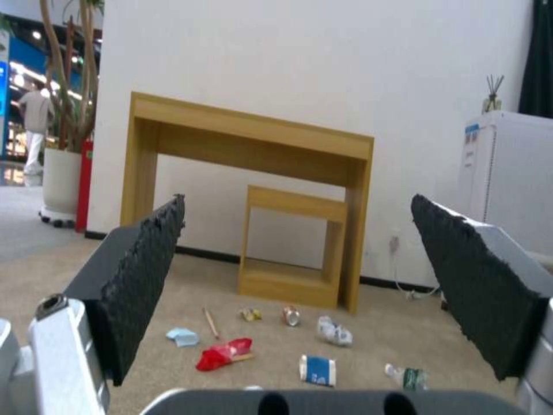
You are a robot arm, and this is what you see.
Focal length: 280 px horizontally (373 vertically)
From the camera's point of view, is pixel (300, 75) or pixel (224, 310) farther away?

pixel (300, 75)

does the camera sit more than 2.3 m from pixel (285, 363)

no

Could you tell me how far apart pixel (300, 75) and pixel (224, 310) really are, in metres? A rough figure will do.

1.4

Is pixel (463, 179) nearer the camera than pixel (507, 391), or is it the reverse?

pixel (507, 391)

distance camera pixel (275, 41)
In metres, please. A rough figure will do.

2.1

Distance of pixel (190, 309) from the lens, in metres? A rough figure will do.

1.3

